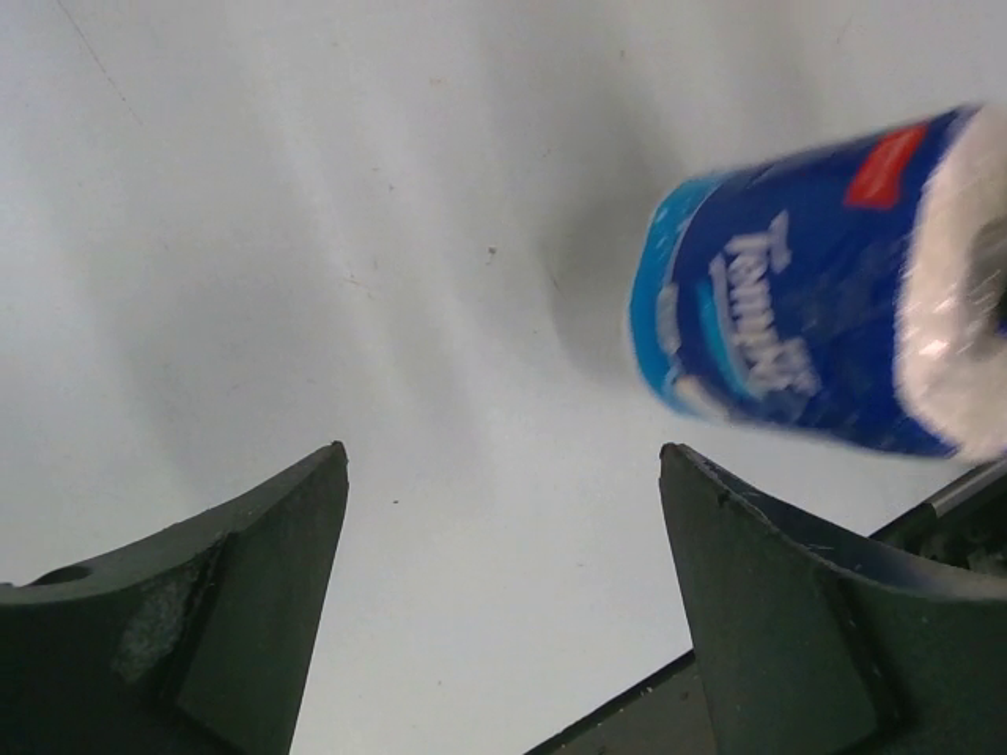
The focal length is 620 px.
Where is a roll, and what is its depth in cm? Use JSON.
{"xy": [820, 287], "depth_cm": 16.9}
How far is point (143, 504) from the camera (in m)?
0.262
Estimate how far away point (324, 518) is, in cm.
13.1
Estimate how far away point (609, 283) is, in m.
0.331
